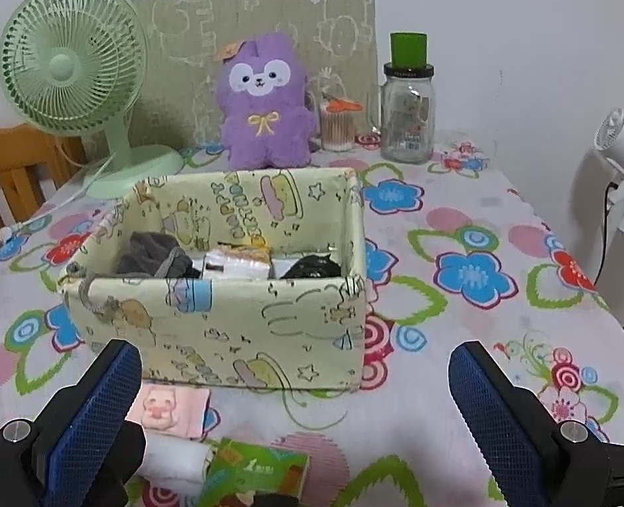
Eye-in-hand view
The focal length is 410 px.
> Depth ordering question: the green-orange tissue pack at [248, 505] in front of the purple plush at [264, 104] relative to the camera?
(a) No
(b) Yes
b
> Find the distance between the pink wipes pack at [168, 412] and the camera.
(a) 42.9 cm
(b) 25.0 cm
b
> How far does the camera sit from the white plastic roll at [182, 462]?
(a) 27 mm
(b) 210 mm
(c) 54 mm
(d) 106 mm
b
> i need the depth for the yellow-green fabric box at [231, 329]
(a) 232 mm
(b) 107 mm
a
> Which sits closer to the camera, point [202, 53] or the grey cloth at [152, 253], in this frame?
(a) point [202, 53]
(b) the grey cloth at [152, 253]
b
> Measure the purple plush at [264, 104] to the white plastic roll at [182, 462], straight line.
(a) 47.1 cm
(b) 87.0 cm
a
